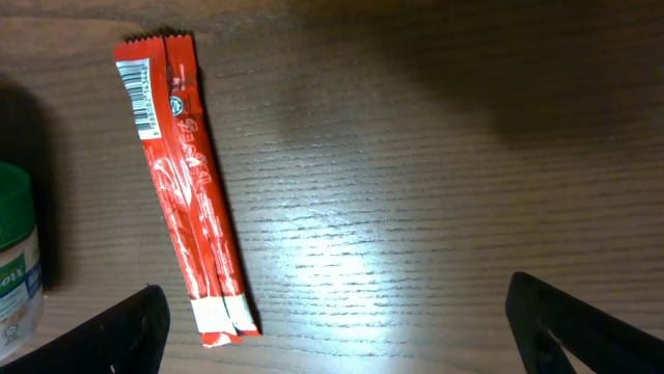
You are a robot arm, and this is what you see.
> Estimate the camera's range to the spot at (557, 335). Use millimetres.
Around 75mm.
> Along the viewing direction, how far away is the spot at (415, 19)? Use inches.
Around 5.0in.
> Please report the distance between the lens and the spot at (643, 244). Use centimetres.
Around 14.5cm.
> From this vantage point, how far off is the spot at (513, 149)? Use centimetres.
Around 13.8cm.
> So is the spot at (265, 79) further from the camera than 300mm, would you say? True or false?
False.
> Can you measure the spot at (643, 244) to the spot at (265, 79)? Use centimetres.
Around 17.7cm.
